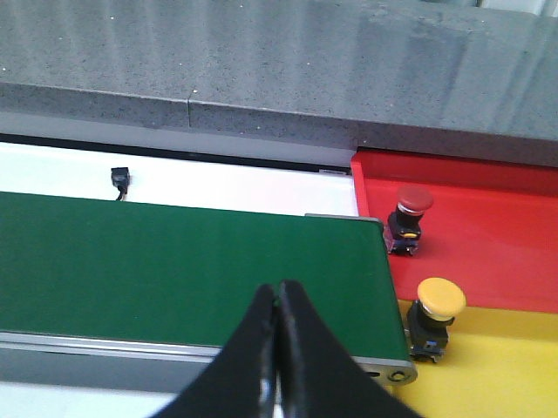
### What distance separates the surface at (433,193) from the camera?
About 58.1cm from the camera.

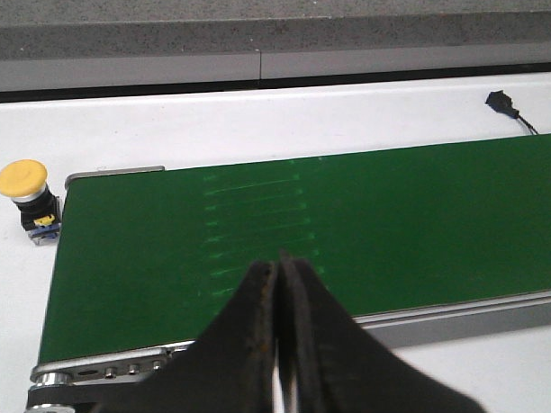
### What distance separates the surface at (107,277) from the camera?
About 31.1cm from the camera.

